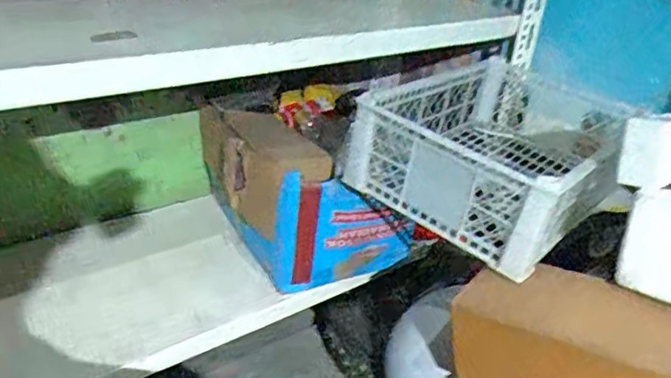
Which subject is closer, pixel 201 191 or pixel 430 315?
pixel 430 315

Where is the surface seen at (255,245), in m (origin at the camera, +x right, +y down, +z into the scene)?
(-0.143, 0.101, 1.006)

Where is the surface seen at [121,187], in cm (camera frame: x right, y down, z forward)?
(-42.6, -0.4, 111.5)

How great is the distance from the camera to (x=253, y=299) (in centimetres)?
97.8

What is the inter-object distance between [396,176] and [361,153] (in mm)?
68

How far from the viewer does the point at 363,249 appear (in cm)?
100.3

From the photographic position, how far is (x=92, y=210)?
1.11 metres

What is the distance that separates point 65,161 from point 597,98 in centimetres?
97.2

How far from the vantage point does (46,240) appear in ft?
3.35

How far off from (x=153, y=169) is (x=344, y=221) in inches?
17.09

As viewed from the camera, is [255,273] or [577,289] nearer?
[577,289]

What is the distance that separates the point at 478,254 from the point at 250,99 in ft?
1.69

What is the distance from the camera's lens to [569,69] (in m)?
1.05

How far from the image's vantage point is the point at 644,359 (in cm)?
59.3

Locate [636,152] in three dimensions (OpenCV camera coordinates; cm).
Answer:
(35.8, -4.3, 66.7)

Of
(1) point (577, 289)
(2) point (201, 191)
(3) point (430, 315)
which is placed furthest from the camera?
(2) point (201, 191)

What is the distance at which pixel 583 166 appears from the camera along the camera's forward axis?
0.73 m

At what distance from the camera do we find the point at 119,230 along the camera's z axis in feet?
3.62

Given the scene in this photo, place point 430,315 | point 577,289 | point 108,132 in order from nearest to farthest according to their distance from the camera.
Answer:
point 577,289 < point 430,315 < point 108,132

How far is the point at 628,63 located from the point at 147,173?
0.93 metres

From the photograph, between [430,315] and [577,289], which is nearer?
[577,289]

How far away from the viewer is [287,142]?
1036 mm

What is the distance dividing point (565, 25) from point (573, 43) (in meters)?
0.04
